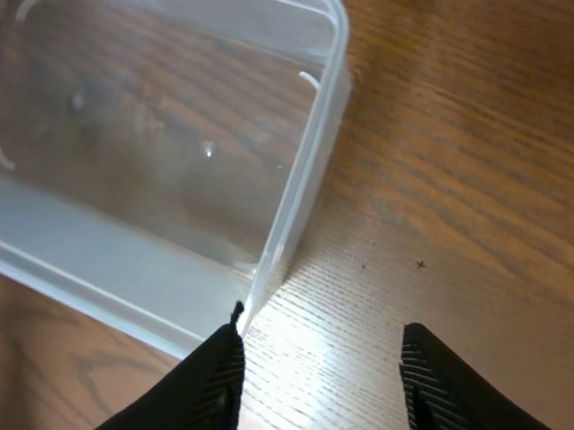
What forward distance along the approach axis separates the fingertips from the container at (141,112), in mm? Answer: 229 millimeters in the pointing direction.
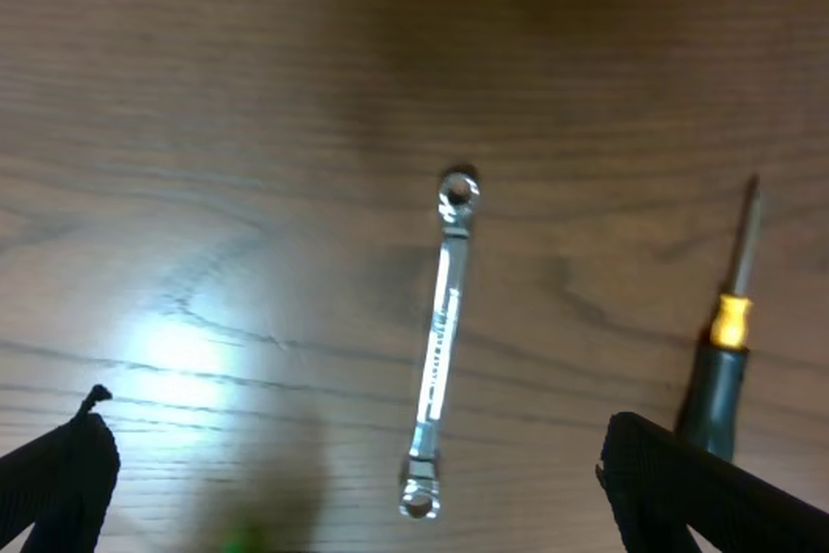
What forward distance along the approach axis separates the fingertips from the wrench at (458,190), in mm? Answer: 142 millimeters in the pointing direction.
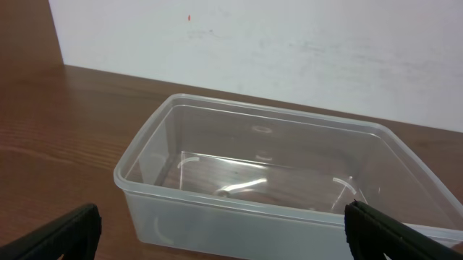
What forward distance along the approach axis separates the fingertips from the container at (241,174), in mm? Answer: 227 millimeters in the pointing direction.
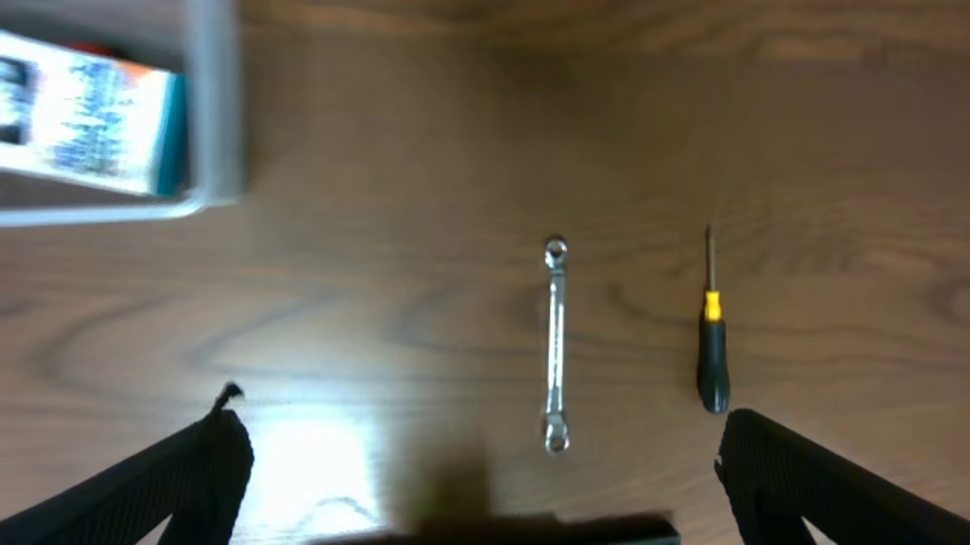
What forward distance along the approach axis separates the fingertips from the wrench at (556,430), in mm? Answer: 232 millimeters in the pointing direction.
